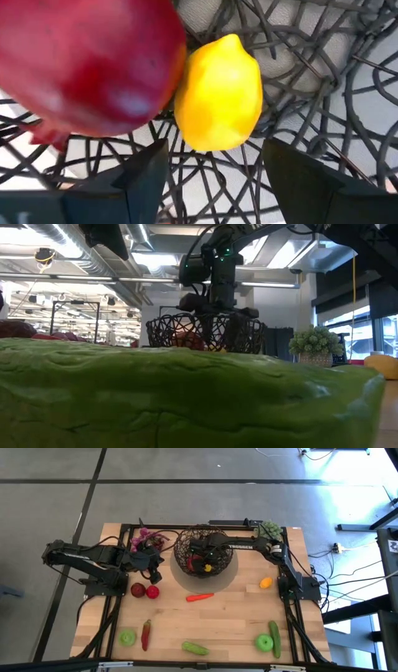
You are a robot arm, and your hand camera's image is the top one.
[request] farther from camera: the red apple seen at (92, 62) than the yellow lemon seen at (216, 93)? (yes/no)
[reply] no
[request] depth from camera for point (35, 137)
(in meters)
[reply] roughly 0.089 meters
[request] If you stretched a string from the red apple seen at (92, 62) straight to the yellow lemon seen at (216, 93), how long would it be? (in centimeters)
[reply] roughly 5.8 centimeters
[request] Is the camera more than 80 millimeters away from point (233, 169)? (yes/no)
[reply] yes
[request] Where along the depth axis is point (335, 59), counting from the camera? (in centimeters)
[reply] roughly 14.4 centimeters
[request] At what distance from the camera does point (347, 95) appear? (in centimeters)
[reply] roughly 14.3 centimeters
